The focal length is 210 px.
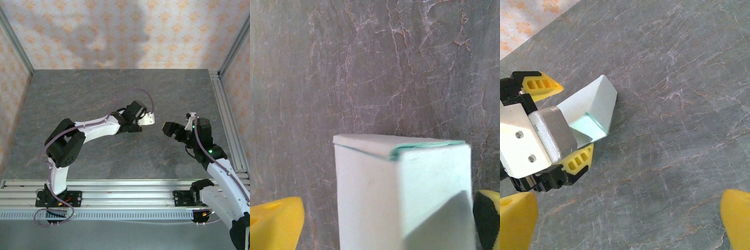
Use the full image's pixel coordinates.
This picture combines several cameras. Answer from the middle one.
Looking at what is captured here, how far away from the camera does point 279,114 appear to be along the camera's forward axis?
0.310 meters

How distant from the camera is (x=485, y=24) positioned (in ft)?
0.414

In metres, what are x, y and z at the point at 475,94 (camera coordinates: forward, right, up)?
(0.132, 0.066, 0.020)

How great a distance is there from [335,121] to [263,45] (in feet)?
0.705

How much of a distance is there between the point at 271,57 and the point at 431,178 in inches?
12.64

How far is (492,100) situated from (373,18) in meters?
0.126

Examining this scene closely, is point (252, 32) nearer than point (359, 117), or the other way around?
point (359, 117)

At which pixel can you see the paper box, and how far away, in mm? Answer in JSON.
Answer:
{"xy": [398, 192], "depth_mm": 84}

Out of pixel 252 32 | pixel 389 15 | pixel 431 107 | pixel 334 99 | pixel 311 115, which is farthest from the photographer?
pixel 252 32

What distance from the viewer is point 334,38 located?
22.2 centimetres

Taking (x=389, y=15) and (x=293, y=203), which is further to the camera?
(x=389, y=15)

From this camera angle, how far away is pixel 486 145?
129mm

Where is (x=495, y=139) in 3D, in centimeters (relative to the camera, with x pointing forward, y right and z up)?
(12.5, 7.7, -0.9)

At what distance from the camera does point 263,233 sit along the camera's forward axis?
6.8 cm

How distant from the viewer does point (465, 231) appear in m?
0.097

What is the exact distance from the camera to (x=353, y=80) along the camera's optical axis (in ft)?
0.675

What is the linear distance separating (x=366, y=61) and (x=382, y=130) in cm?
6.7

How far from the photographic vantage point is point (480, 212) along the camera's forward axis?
85mm
